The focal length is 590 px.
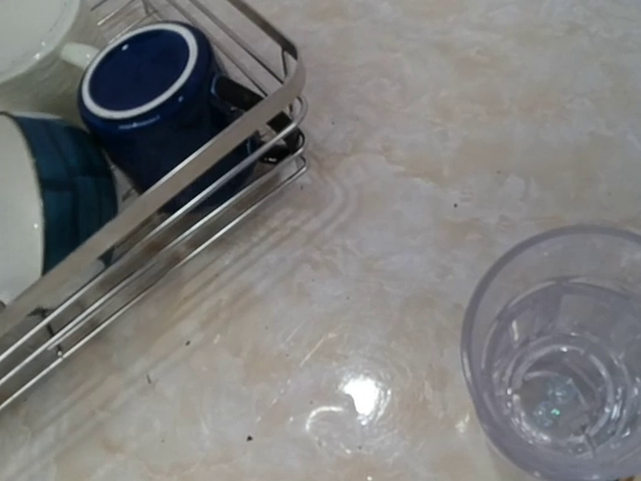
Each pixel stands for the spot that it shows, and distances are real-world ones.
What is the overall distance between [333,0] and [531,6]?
15.7 cm

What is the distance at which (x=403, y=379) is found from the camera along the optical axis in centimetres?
32.0

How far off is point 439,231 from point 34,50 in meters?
0.276

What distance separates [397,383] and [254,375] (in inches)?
3.24

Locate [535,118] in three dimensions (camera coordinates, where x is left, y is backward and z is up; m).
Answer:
(-0.143, -0.376, 0.081)

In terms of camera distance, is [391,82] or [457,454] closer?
[457,454]

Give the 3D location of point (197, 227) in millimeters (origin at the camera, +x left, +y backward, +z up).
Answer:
(78, -370, 8)

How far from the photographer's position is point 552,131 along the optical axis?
0.370 m

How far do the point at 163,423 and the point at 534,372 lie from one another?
0.691 feet

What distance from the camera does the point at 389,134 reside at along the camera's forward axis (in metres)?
0.393

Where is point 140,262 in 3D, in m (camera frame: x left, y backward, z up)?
(0.120, -0.387, -0.015)

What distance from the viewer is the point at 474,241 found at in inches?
13.66

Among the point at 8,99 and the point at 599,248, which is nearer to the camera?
the point at 599,248

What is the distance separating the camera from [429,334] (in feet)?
1.076

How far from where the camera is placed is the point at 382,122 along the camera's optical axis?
0.398 m

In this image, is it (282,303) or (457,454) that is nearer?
(457,454)

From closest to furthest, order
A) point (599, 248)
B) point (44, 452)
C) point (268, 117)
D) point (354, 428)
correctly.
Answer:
point (599, 248) < point (268, 117) < point (354, 428) < point (44, 452)

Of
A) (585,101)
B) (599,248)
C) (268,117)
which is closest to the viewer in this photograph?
(599,248)

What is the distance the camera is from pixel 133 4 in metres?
0.516

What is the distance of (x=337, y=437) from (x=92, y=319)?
0.590ft

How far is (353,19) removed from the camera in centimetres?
44.8

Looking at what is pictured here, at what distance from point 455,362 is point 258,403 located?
112 mm

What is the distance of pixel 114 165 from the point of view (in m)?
0.322
